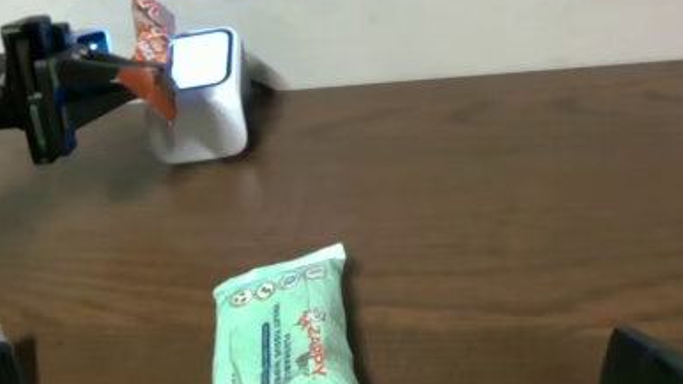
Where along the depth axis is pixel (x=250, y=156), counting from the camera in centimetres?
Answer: 52.0 cm
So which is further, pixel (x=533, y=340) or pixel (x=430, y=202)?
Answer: pixel (x=430, y=202)
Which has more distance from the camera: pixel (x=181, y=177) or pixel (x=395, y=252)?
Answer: pixel (x=181, y=177)
